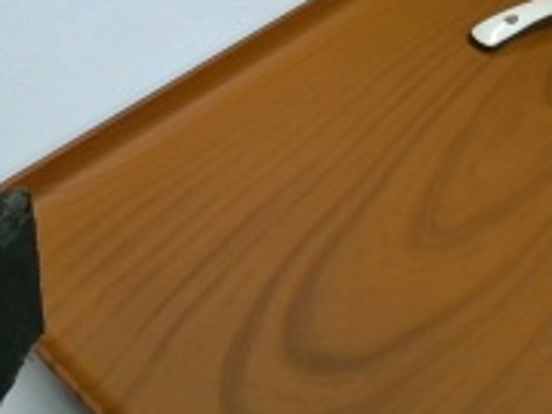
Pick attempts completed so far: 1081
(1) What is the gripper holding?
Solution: Nothing that can be seen
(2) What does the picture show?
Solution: A brown wood-grain tray on a pale surface, with the white end of a partly visible object at the upper right and a dark gripper part at the left edge.
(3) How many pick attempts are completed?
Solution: 1081 pick attempts
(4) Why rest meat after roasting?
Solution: Resting lets the juices settle so the meat stays moist when it is cut.
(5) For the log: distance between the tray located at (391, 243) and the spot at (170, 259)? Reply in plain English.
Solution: Straight line: 78 millimetres.
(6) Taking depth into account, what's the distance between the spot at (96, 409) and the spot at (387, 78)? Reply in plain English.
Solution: Somewhere around 194 millimetres.
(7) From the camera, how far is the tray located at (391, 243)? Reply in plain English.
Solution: 240 millimetres or so.
